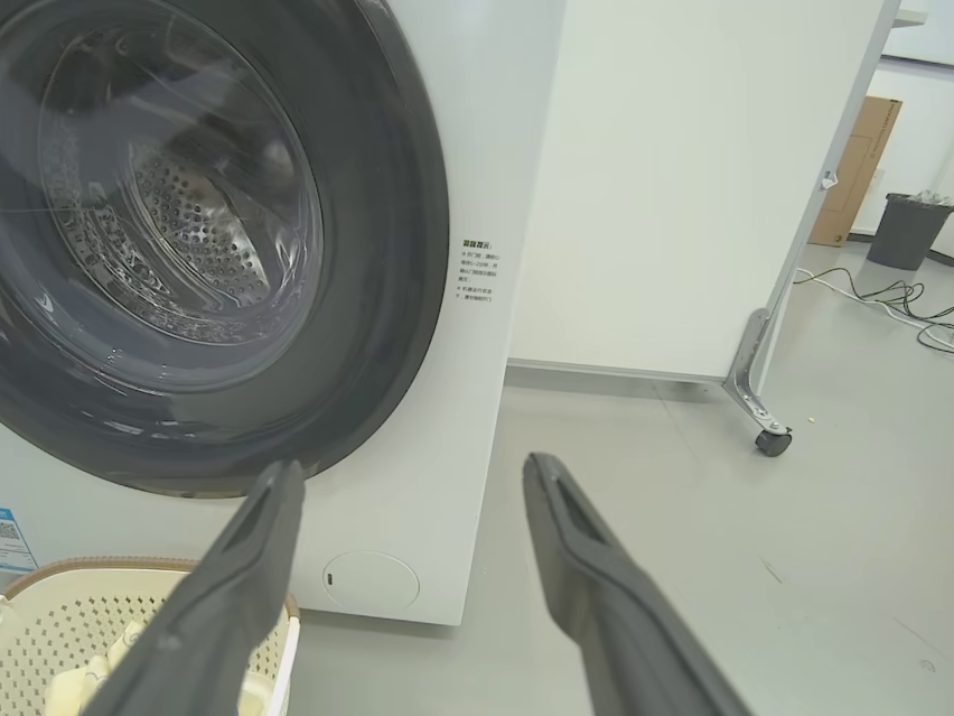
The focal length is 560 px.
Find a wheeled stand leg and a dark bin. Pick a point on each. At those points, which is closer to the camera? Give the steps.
Wheeled stand leg: at (744, 394), depth ~ 113.6 cm
Dark bin: at (908, 229), depth ~ 238.7 cm
Compare the depths: 113.6 < 238.7
Closer to the camera: wheeled stand leg
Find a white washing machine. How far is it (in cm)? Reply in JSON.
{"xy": [473, 370], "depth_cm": 47.3}
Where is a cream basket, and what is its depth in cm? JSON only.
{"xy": [35, 639], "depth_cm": 53.7}
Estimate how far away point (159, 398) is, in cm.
49.2
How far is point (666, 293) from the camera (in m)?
1.084
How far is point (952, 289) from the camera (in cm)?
214.6
